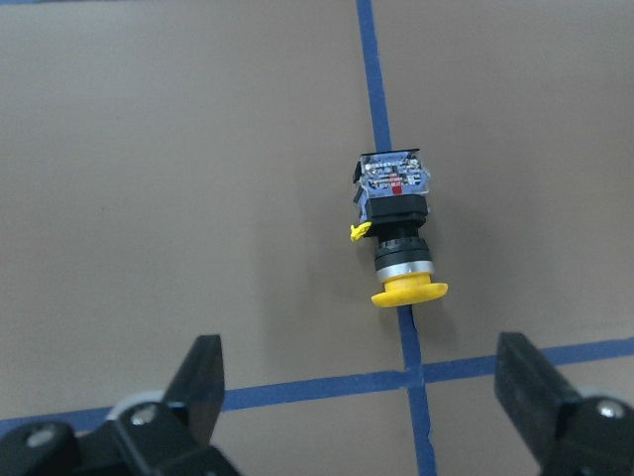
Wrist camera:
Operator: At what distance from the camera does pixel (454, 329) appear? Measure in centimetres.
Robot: Approx. 25.4 centimetres
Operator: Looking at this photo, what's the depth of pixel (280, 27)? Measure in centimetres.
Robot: Approx. 27.9 centimetres
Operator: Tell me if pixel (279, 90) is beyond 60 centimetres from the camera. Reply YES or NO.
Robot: NO
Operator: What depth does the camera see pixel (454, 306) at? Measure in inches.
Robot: Approx. 10.1 inches
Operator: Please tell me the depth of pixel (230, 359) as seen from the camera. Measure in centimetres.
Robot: Approx. 23.7 centimetres
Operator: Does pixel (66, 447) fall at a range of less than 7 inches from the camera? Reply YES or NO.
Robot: YES
